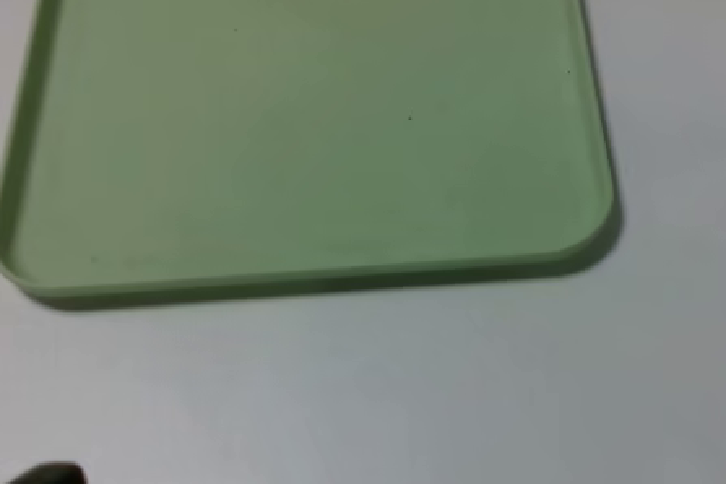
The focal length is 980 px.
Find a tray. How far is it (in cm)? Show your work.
Pixel: (311, 99)
Opposite edges: (18, 98), (600, 98)
Size in pixels = 600 − 18 = 582 px
Actual size ≈ 27.5 cm
Distance from the camera = focal length × actual size / size in pixels = 980 × 27.5 / 582 = 46.3 cm
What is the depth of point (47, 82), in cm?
48.5
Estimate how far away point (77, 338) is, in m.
0.413
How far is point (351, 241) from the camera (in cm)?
43.0
